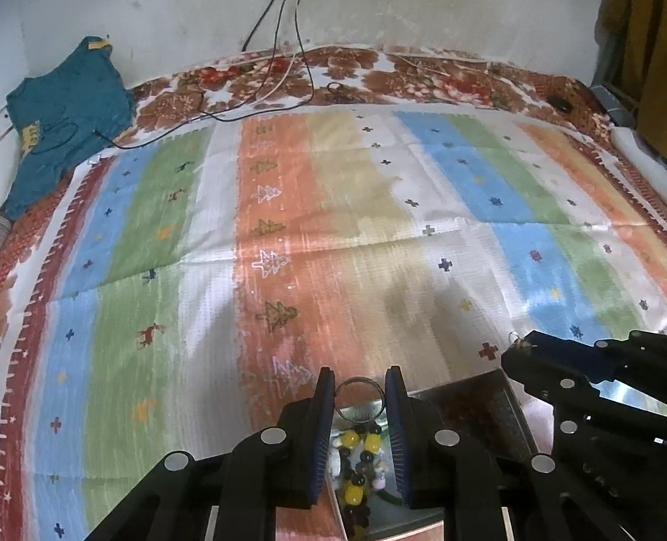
what is distance of the point at x=568, y=231 to the camera
398 mm

Verify: the point at x=150, y=207 has smaller depth from the camera than the point at x=394, y=84.
yes

Give me the depth of the point at x=273, y=232.
379 mm

Let me know the depth of the point at x=623, y=282.
336 mm

Calculate the distance from the point at x=150, y=207 to the point at x=273, y=232.
216 mm

Which is closer: the point at x=453, y=185, the point at x=290, y=458?
the point at x=290, y=458

